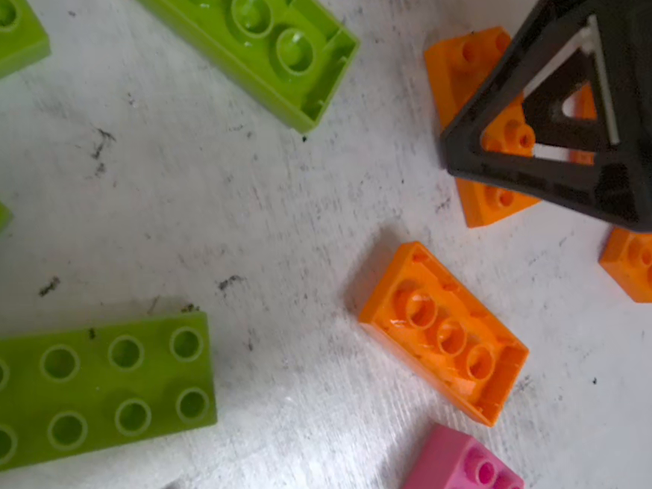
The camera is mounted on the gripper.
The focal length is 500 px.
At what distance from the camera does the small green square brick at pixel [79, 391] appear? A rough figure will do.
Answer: 130 mm
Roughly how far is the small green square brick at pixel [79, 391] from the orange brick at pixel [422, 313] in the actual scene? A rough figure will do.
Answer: 111 mm
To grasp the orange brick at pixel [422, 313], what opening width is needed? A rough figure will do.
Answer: 33 mm
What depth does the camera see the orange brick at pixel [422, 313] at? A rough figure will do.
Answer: 172 mm
